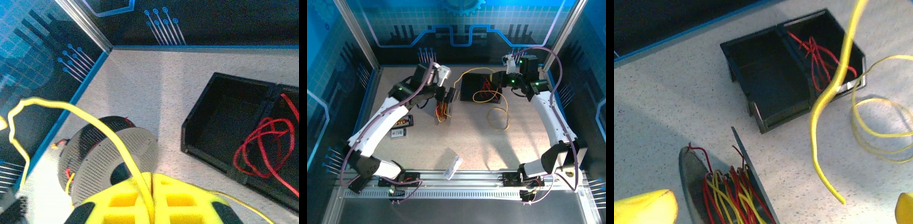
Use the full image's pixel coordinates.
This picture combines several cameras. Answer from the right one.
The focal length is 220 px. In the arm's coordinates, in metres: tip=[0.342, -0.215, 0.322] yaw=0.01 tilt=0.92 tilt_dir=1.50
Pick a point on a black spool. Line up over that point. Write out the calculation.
Black spool: at (728, 205)
Going straight down, the gripper lands at: (772, 215)
Gap right in the image: about -0.046 m
Gap up in the image: about 0.011 m
Image right, in the arm's axes = (cos(yaw), sin(yaw)) = (cos(0.01), sin(0.01)) = (1.000, 0.010)
Image up, in the arm's axes = (-sin(yaw), cos(yaw)) = (-0.010, 1.000)
Move = gap right * image right + gap up * image up = -0.046 * (1.000, 0.010) + 0.011 * (-0.010, 1.000) = (-0.046, 0.011) m
Target = tip + move = (0.342, -0.215) + (-0.046, 0.011) = (0.296, -0.204) m
Length of the move = sqrt((-0.046)^2 + 0.011^2) = 0.047 m
Lined up to begin with (within 0.02 m)? 0.047 >= 0.02, so no
